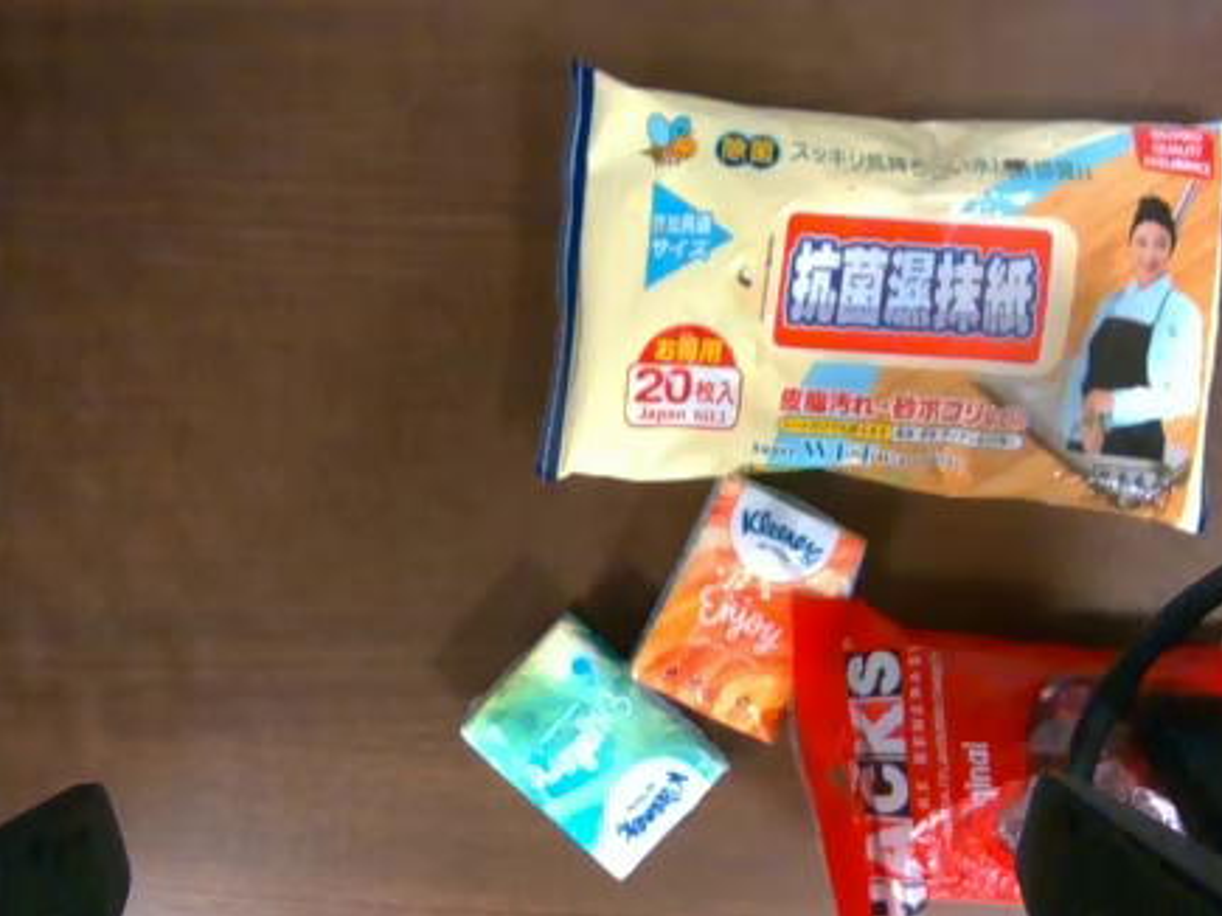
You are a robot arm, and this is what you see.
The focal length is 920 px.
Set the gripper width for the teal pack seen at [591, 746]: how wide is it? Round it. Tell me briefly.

Close to 2 inches.

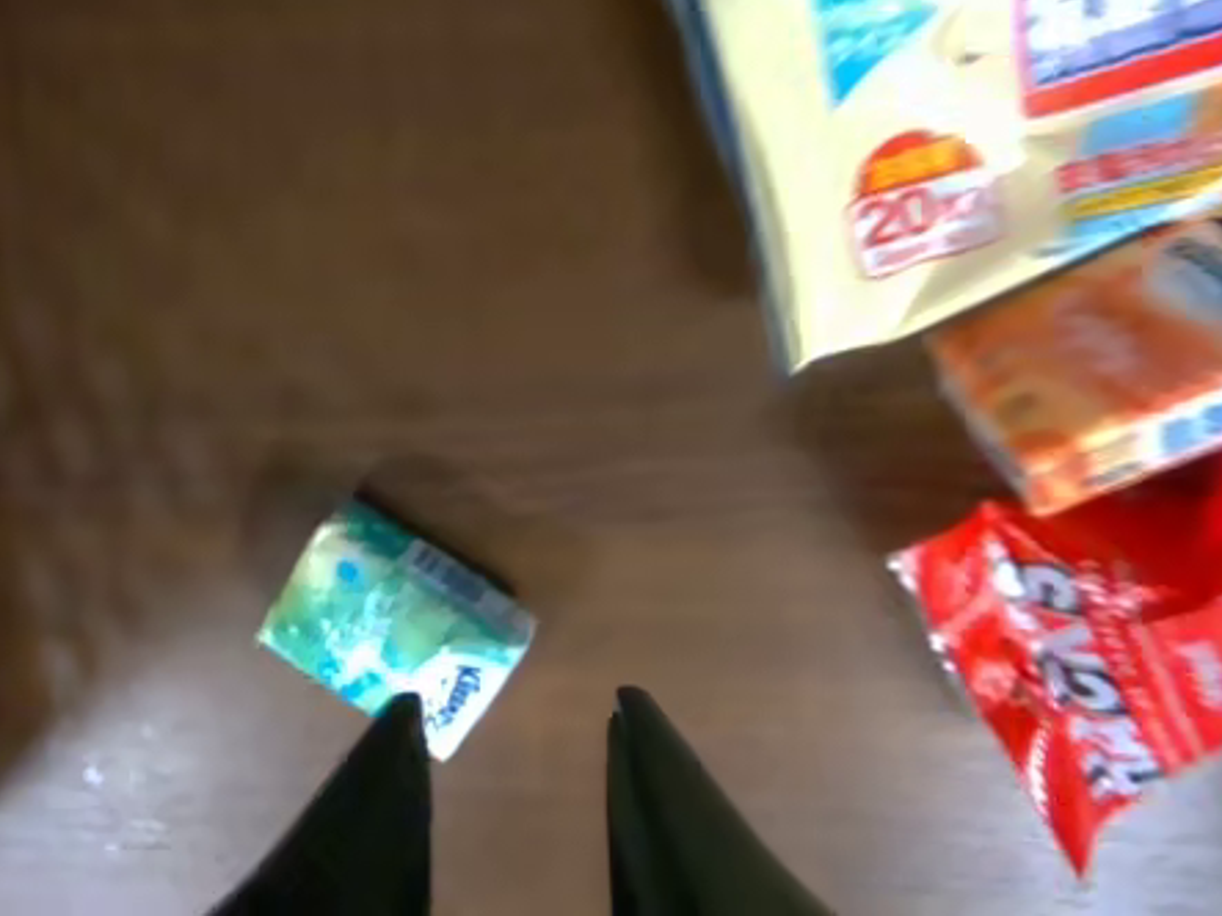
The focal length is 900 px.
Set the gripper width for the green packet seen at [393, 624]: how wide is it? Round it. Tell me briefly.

Close to 3 inches.

